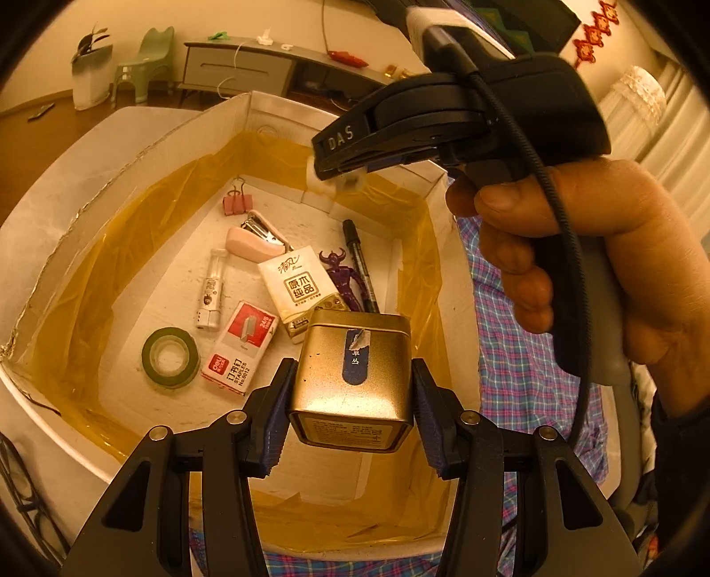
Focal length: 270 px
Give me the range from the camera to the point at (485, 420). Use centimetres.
7.3 cm.
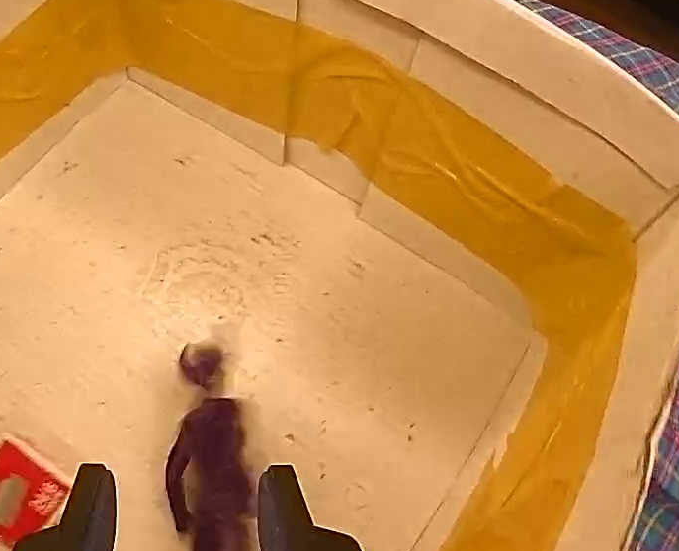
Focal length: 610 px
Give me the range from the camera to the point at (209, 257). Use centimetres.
23.2 cm.
